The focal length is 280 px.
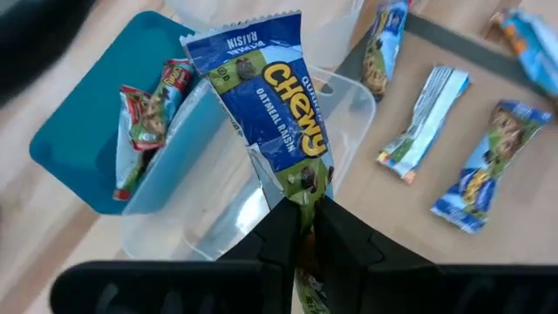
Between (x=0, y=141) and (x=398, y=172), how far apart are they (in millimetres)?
479

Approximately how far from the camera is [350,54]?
323 mm

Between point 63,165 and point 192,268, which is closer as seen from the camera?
point 192,268

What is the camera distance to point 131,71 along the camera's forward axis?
31.4cm

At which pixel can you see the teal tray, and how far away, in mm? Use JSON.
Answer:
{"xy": [83, 153], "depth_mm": 305}

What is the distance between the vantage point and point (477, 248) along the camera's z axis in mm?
253

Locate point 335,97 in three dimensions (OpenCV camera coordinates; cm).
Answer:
(5.9, -6.9, 31.1)

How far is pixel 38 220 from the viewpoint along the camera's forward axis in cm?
31.5

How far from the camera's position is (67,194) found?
1.047 feet

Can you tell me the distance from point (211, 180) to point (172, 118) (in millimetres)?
80

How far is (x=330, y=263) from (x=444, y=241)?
0.748 ft

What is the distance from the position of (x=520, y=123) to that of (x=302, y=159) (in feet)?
0.888

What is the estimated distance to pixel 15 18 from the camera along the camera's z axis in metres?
0.402

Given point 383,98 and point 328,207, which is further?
point 383,98

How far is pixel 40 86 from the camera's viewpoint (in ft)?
1.225

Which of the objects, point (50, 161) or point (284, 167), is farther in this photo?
point (50, 161)

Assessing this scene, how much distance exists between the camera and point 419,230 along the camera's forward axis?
0.863ft

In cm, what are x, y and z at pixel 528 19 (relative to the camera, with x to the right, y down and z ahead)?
(24.9, -14.1, 28.2)

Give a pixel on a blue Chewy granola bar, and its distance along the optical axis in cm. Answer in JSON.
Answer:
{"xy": [272, 122], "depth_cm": 9.6}
